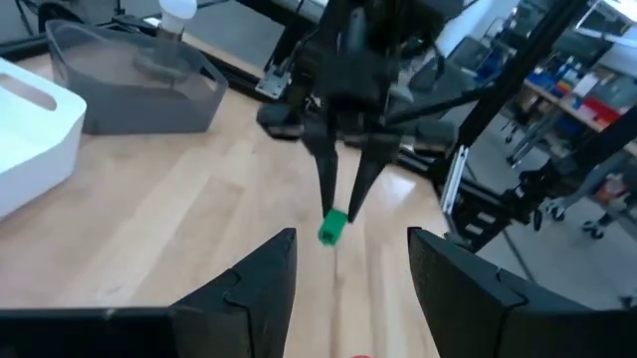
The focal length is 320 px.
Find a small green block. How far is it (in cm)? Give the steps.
Position in the image: (334, 222)
Edges: (324, 244), (339, 211)
Apparent size = sqrt((339 - 324)^2 + (244 - 211)^2) = 36 px
Physical size ≈ 3.2 cm
Distance = focal length * physical size / apparent size = 320 * 3.2 / 36 = 28.4 cm
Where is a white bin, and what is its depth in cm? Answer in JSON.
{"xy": [41, 130], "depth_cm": 32.6}
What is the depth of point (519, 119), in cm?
476.4
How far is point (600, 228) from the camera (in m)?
3.534
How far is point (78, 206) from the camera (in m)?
0.311
